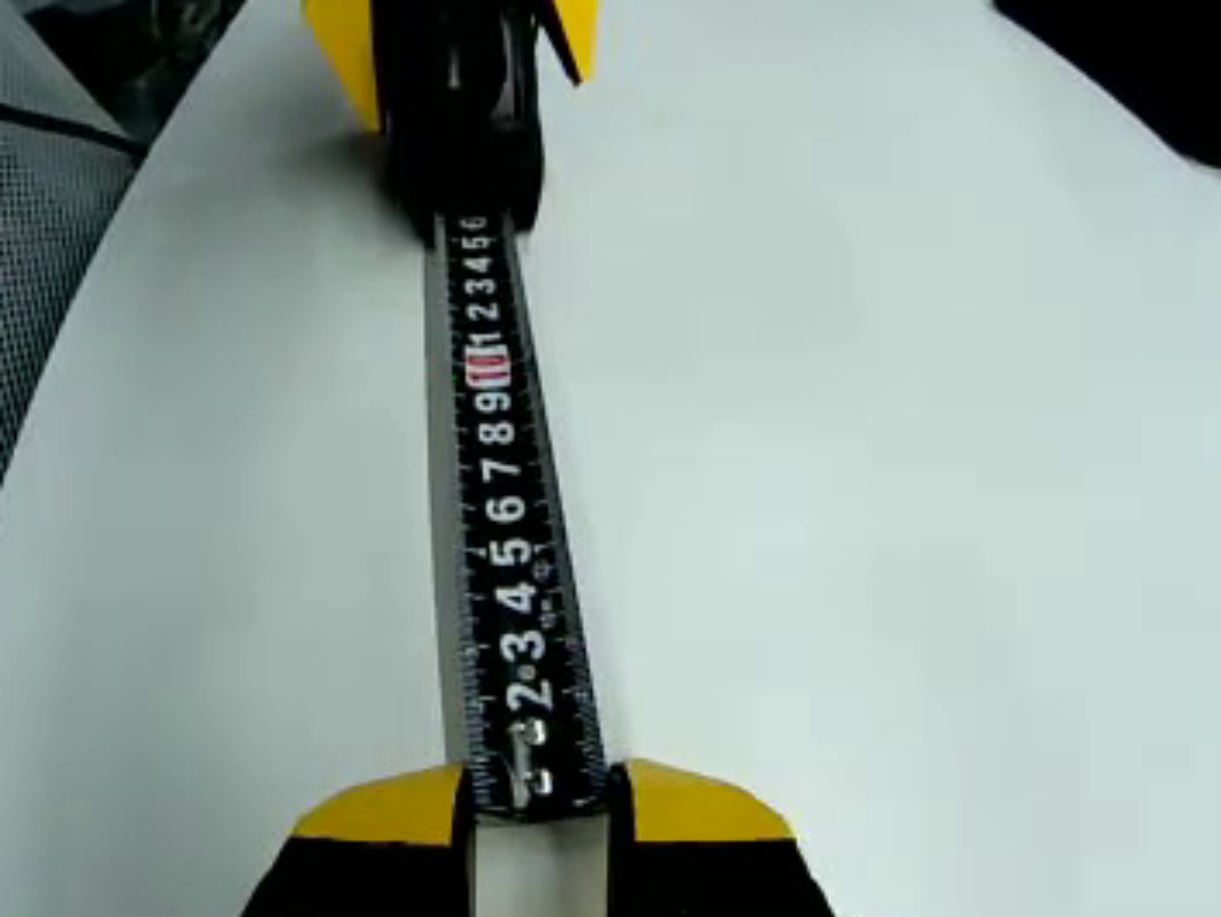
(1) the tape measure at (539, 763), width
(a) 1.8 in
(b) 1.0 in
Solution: b
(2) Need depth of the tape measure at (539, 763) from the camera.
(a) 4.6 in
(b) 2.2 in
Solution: a
